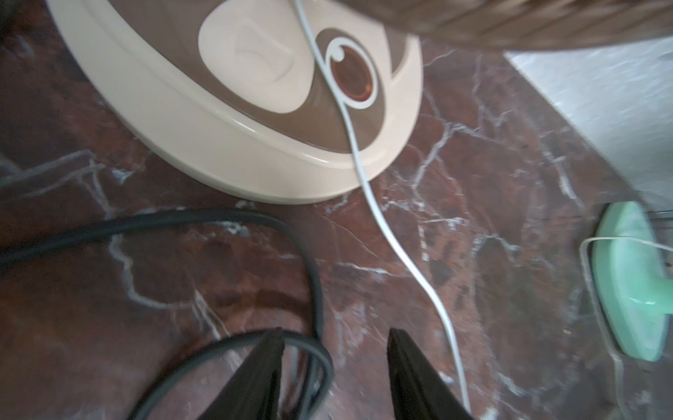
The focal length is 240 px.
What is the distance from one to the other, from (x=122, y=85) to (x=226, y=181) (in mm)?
56

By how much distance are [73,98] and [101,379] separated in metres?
0.121

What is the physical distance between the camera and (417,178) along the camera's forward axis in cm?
20.2

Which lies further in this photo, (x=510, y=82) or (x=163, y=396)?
(x=510, y=82)

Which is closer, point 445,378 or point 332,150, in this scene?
point 332,150

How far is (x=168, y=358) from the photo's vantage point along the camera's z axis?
0.115m

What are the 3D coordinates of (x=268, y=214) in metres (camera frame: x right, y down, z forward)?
(-0.039, 0.003, 0.139)

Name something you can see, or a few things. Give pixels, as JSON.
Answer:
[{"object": "white cord", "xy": [362, 174]}]

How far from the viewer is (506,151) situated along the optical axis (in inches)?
10.56

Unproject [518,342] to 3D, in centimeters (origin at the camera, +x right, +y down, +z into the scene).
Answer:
(18.6, 12.6, 23.8)

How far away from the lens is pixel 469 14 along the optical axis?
0.059m

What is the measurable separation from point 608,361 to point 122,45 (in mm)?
573

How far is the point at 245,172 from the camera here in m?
0.122

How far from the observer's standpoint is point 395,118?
168 mm

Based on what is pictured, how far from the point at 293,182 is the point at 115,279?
0.309 ft

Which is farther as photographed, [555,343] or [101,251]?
[555,343]

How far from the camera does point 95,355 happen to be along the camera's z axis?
0.104 metres

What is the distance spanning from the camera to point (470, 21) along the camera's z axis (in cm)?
6.1
